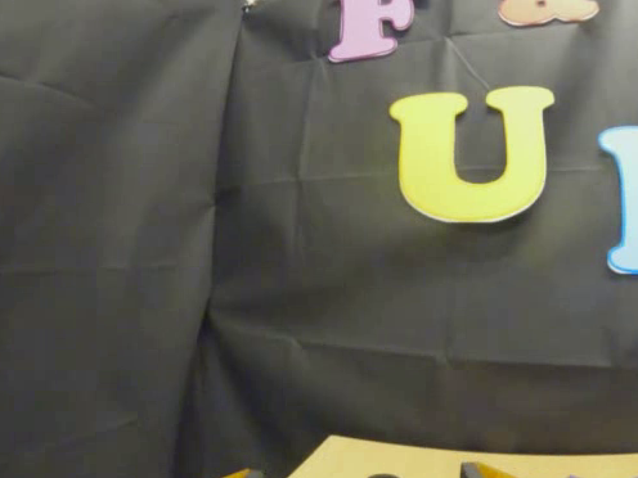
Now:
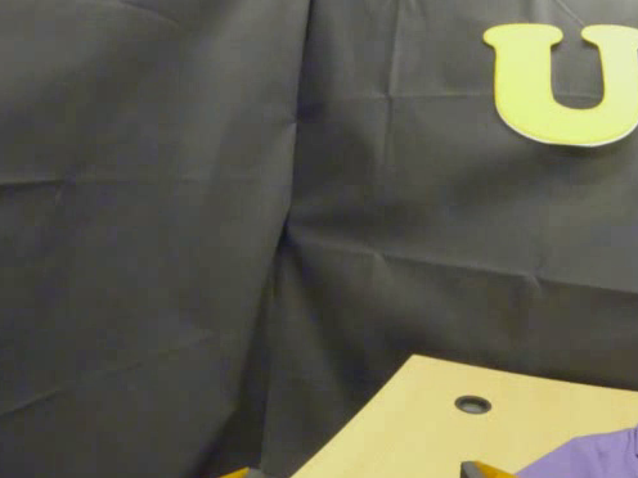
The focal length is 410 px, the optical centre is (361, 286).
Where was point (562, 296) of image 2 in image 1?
[472, 371]
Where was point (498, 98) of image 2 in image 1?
[401, 177]
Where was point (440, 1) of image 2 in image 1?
[352, 73]
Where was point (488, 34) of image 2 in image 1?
[394, 107]
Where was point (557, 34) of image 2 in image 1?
[462, 102]
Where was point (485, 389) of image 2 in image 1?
[397, 467]
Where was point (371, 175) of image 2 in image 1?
[282, 259]
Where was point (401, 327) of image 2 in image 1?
[319, 409]
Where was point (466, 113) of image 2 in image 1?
[371, 195]
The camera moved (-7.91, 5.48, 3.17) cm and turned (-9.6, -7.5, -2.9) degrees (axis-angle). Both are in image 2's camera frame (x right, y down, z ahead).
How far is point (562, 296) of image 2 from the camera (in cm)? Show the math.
In image 1: (472, 371)
Lens distortion: too large to triangulate
Depth: about 74.0 cm
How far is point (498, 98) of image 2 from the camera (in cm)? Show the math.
In image 1: (401, 177)
Lens distortion: too large to triangulate
Depth: about 77.6 cm
